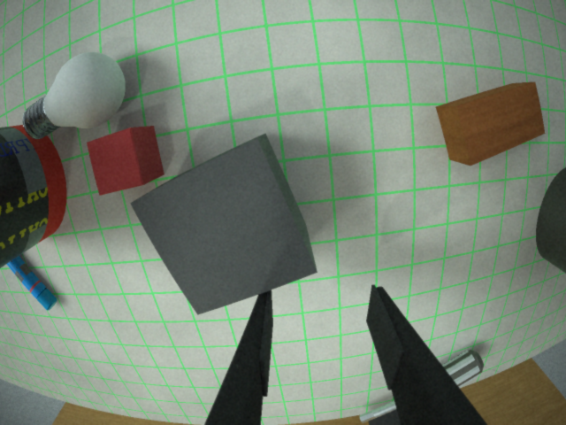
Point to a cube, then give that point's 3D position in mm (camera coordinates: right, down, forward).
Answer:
[126,159], at (-58, -19, 95)

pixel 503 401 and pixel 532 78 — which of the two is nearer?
pixel 532 78

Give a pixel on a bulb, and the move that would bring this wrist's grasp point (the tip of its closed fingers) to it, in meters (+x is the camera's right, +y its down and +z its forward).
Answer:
(78, 96), offset (-0.086, -0.073, -0.016)

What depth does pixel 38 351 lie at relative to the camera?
6.30 inches

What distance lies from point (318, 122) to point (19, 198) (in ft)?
0.431

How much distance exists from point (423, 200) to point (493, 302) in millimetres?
95

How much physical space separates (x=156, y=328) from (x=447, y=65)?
20.1 centimetres

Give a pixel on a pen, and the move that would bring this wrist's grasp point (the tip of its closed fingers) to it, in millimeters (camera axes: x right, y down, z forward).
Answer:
(32, 283), offset (-168, 12, 33)

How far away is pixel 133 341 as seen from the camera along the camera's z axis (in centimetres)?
14.9

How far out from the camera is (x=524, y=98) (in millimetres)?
92

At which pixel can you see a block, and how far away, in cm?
(491, 122), 9.6 cm

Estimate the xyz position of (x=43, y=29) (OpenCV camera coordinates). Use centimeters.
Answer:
(-12.5, -9.6, 9.4)

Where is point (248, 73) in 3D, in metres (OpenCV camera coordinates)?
(-0.014, -0.056, 0.107)

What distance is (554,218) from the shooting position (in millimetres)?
114

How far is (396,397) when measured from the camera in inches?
2.48

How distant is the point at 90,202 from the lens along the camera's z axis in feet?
0.403

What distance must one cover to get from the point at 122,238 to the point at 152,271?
2.2 centimetres

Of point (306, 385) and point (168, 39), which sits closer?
point (168, 39)

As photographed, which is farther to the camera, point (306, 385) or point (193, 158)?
point (306, 385)

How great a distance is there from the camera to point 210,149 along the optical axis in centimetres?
11.7

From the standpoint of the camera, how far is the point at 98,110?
0.088 m

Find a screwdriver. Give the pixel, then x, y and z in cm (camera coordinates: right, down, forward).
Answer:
[456,368], at (11.1, 10.0, 14.4)
